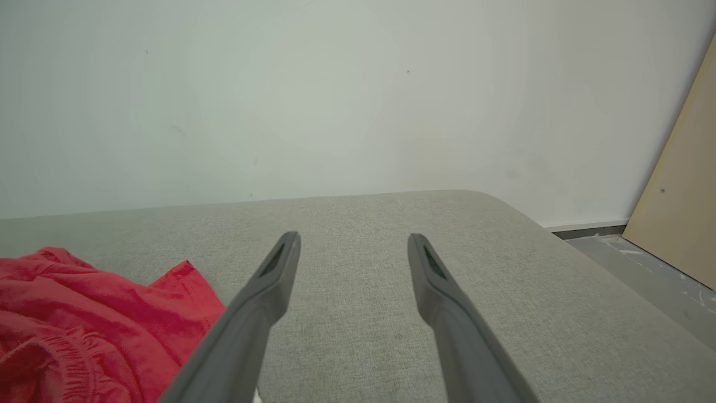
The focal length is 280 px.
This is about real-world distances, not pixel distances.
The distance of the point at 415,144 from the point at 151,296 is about 60.5 cm.
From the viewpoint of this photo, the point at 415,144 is 68.4 cm away.
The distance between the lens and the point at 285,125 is 62.8 cm.
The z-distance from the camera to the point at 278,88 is 59.2 cm.
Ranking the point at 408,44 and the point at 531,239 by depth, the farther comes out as the point at 408,44.
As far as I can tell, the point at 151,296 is 20.8 cm from the camera.
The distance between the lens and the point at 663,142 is 76.9 cm.
